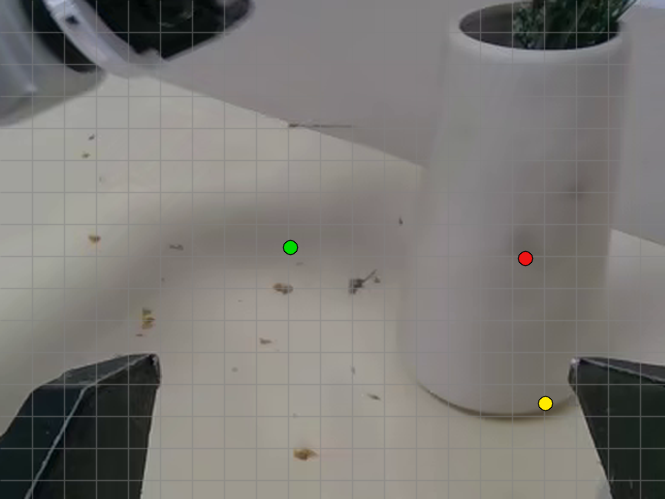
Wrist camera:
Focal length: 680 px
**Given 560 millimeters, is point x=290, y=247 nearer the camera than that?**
Yep

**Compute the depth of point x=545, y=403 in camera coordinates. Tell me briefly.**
Roughly 265 millimeters.

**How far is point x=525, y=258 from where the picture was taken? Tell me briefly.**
The depth is 227 millimeters.

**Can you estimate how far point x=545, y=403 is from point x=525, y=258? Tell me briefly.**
72 millimeters or so.

